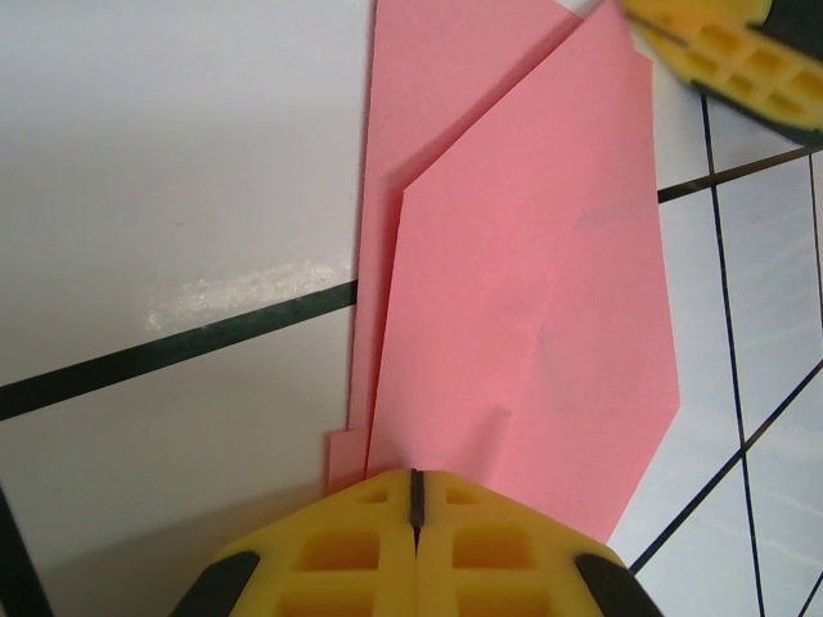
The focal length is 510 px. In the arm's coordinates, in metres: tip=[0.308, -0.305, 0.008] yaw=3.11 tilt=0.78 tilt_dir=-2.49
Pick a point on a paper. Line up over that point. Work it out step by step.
Paper: at (540, 284)
Spot straight below the gripper: (405, 491)
Error right in the picture ~ 0.039 m
Error up in the picture ~ 0.040 m
Picture right, in the arm's axes = (cos(yaw), sin(yaw)) = (cos(3.11), sin(3.11)) = (-1.000, 0.032)
Picture up, in the arm's axes = (-sin(yaw), cos(yaw)) = (-0.032, -1.000)
Move = error right * picture right + error up * picture up = 0.039 * (-1.000, 0.032) + 0.040 * (-0.032, -1.000) = (-0.040, -0.039) m
New position = tip + move = (0.308, -0.305) + (-0.040, -0.039) = (0.268, -0.344) m
Distance to move = sqrt((-0.040)**2 + (-0.039)**2) = 0.056 m
Already lined up (within 0.02 m)? 0.056 >= 0.02, so no
